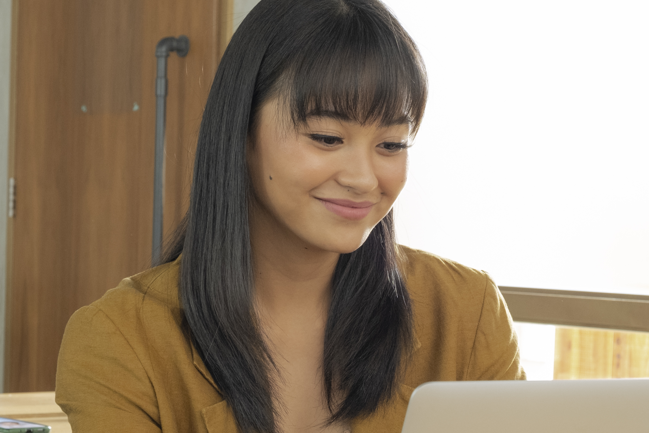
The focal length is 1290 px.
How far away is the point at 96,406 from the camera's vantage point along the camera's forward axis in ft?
4.32

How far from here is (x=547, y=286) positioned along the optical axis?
2.99 m

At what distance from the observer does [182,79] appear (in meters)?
3.61

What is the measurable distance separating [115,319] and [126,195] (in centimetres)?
243

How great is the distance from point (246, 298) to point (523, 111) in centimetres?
172

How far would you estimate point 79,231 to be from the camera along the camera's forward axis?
393 centimetres

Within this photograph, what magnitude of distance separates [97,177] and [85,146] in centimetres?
11

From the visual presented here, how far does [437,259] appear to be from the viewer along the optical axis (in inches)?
66.0

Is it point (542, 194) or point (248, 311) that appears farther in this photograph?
point (542, 194)

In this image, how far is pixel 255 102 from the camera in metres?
1.45

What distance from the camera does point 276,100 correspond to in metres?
1.42

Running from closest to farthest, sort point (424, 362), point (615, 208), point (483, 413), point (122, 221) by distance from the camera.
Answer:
point (483, 413), point (424, 362), point (615, 208), point (122, 221)

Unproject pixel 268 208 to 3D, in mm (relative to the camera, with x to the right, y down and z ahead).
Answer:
(-65, -9, 1491)

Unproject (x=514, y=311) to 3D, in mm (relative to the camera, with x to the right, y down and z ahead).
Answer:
(442, 222, 2990)

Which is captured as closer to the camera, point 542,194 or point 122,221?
point 542,194

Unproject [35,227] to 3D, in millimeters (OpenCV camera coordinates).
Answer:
(-917, 36, 4092)

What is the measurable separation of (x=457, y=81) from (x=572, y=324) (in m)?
0.69

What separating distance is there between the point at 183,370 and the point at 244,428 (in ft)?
0.30

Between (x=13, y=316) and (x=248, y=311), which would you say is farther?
(x=13, y=316)

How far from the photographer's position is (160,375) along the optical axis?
1.37m

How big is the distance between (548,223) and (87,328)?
1.79m

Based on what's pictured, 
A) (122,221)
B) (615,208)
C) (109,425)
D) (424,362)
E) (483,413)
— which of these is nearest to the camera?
(483,413)

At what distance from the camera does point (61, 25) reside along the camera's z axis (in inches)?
160
